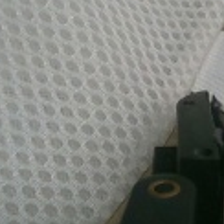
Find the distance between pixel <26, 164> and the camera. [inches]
3.3 inches

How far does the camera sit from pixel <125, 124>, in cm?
9.1 centimetres

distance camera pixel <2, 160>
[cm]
8.4 centimetres

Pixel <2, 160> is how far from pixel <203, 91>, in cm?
4.8 centimetres

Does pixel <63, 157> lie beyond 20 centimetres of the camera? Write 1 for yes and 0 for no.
0

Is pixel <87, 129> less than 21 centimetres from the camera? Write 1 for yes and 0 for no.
1

